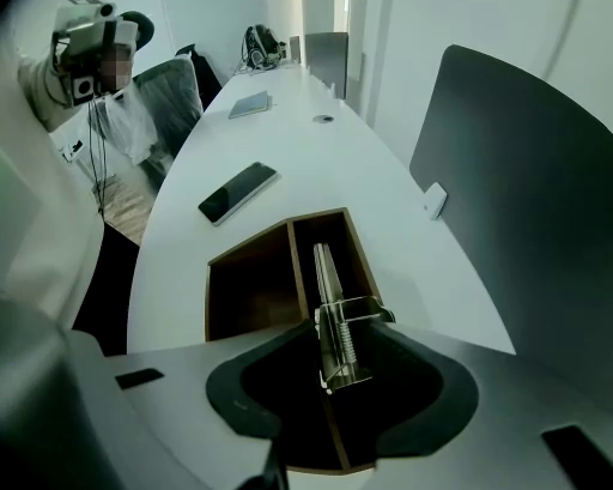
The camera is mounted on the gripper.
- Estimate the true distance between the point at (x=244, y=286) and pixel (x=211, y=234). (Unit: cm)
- Just about 13.2cm.
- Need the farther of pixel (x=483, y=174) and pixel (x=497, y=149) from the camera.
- It would be pixel (x=483, y=174).
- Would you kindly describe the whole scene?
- A long white table stretches away from the camera, with a brown wooden box, a dark-screened phone and a flat bluish-grey item on it, and a dark bag at the far end. In front, a gripper holds a metal object with a spring over the box. Dark chairs line the right side, and a person in pale clothing is on the left holding a device.
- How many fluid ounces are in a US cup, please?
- 8 fluid ounces
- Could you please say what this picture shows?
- A gripper holds a shiny metal object with a spring over a divided wooden box on a long white table.
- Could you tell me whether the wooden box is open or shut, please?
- The wooden box is open.
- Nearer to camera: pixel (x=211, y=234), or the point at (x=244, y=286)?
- I'd say the point at (x=244, y=286).
